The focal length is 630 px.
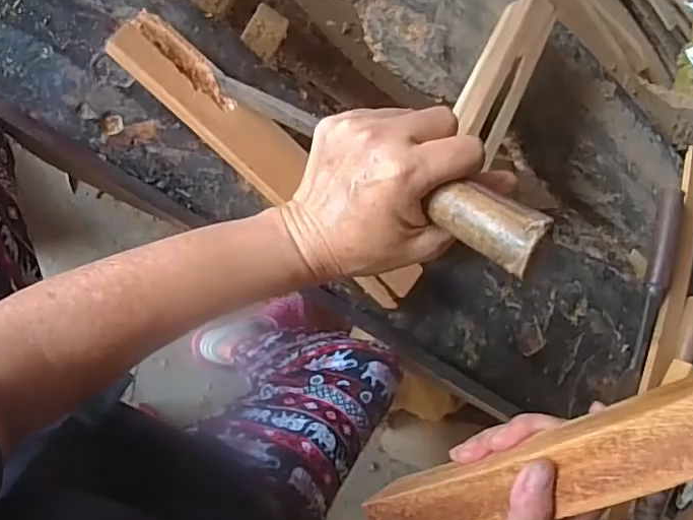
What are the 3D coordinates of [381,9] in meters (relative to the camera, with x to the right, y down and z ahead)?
(0.034, -0.229, 0.538)

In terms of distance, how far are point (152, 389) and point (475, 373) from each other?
0.729 m

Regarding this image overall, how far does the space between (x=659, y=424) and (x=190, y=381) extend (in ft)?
3.180

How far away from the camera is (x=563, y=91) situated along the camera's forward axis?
2.041 feet

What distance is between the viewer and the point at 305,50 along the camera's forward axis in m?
0.699

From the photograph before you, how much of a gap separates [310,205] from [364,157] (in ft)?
0.149

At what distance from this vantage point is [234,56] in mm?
456

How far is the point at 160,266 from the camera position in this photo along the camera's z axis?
0.308 metres

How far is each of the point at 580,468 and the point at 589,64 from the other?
0.512 metres

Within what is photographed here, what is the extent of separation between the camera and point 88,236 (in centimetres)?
103.2

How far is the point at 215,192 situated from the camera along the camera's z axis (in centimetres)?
44.3

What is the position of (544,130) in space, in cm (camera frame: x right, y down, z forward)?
(20.2, -13.4, 60.8)

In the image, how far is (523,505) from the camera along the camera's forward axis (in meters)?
0.288

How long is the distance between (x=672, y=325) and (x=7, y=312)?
0.685m

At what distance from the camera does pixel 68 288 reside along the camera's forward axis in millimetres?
290

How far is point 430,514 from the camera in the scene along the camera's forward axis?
0.352m

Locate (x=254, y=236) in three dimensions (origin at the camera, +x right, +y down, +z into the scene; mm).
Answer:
(-48, -12, 327)
